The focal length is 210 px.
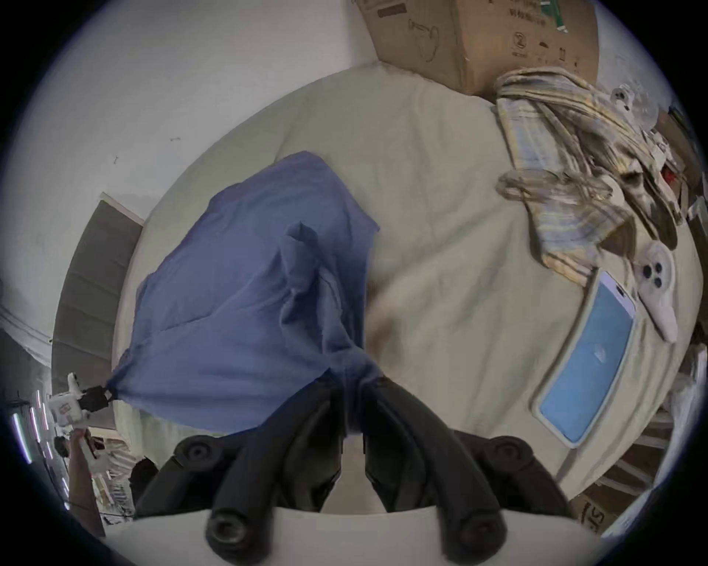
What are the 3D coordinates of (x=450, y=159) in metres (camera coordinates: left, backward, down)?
(-0.114, -0.203, -0.147)

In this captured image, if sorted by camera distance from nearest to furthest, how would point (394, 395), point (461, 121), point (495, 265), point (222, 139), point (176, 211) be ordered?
point (394, 395) → point (495, 265) → point (461, 121) → point (176, 211) → point (222, 139)

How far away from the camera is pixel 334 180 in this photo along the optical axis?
0.240 metres

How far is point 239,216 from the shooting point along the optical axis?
0.271m

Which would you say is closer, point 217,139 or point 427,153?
point 427,153

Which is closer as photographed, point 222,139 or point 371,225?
point 371,225

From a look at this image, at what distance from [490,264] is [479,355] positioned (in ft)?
0.249

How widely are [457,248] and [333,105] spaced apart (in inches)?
17.41

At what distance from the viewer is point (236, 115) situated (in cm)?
60.2

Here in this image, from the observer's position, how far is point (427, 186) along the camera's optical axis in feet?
0.650

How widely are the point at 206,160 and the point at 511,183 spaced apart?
2.965 feet

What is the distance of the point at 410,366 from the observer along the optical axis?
0.479 feet

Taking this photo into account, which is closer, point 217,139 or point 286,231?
point 286,231

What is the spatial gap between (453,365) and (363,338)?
0.239 ft

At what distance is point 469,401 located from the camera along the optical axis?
0.122 metres

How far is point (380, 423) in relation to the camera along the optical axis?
0.069m

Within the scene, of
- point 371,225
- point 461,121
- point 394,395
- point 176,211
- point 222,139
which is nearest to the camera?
point 394,395

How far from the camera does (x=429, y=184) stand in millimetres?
199

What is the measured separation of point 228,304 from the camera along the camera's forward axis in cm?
22.8

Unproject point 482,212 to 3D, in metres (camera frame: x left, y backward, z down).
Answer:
(-0.124, -0.170, -0.068)

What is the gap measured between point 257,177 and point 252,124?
494 mm

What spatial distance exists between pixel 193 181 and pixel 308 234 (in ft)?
2.151

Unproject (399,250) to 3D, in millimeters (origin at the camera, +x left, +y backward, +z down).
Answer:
(-41, -183, -29)
